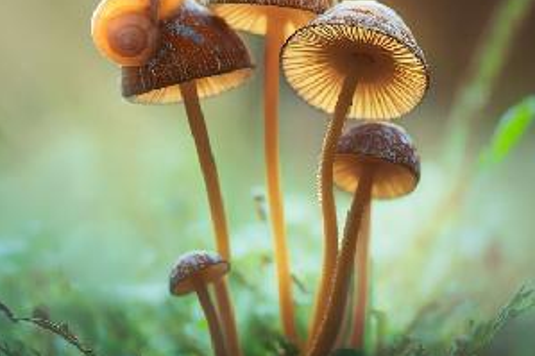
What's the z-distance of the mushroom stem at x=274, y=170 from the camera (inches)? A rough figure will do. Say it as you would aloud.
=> five inches
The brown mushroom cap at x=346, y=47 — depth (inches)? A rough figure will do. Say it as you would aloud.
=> five inches
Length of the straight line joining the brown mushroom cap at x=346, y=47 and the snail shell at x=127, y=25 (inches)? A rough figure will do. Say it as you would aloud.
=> one inch
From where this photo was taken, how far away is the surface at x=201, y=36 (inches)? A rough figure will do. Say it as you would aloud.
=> five inches
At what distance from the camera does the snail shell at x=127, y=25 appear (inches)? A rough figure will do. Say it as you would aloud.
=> five inches
